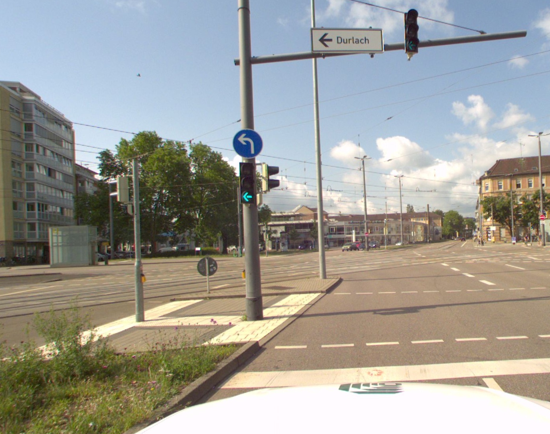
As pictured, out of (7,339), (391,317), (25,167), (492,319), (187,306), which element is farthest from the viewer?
(25,167)

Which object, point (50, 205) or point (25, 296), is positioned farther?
point (50, 205)

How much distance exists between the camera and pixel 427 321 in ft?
22.6

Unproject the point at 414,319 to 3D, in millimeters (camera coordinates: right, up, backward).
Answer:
(2704, -1965, -7001)

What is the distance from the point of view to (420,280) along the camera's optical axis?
46.2 feet

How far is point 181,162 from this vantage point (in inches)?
2486

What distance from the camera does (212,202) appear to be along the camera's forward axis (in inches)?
2699

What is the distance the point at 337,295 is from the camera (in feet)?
36.4

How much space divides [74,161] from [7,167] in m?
19.8

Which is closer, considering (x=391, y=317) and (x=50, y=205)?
(x=391, y=317)

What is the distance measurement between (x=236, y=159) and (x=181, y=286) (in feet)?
30.5

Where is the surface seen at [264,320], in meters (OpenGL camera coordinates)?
(-0.16, -2.06, -7.94)

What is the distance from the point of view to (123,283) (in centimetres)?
2050

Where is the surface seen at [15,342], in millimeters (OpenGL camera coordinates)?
(-2834, -1425, -5120)

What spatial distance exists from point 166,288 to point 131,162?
52.9 m

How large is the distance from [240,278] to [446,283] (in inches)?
395

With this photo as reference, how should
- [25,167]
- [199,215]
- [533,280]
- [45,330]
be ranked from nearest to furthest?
1. [45,330]
2. [533,280]
3. [25,167]
4. [199,215]

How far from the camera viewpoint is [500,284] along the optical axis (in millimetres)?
11857

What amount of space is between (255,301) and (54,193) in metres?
65.0

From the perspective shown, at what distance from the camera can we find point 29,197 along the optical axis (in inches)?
2449

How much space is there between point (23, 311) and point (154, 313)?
427 cm

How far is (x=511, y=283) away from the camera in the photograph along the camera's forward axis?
11.9 m

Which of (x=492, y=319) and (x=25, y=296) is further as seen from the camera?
(x=25, y=296)
